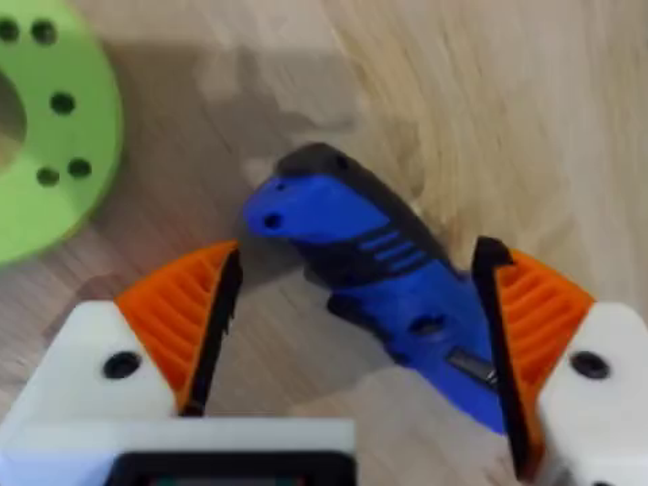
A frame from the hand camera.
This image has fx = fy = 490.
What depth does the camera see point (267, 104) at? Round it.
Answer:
0.19 m.
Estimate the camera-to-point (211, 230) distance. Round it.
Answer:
0.20 m.
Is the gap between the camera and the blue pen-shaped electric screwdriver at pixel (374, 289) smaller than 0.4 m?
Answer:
Yes.
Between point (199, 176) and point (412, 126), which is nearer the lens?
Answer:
Point (199, 176).
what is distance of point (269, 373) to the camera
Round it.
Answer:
0.23 m.
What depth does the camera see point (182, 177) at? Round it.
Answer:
0.19 m.
